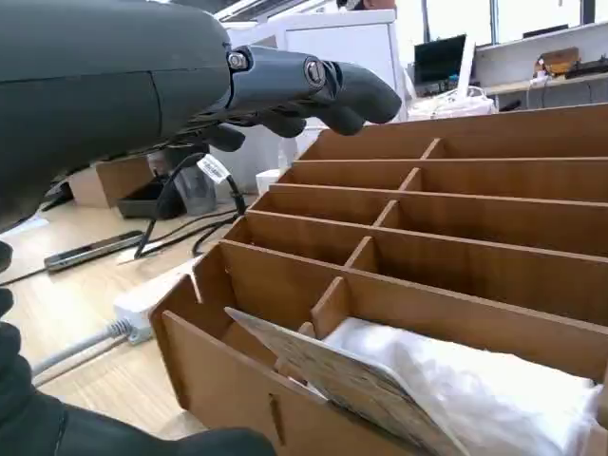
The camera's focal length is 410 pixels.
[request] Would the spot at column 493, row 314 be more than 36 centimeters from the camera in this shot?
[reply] No
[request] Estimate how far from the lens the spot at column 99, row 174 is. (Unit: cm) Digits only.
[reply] 99.1
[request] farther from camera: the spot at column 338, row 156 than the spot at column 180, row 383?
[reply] Yes
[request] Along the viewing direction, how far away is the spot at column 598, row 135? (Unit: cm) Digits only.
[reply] 20.3
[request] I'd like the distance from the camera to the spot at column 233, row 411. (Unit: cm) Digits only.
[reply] 20.5
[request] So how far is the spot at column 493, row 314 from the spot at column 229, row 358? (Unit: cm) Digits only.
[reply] 11.2
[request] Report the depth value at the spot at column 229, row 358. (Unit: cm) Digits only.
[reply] 18.6
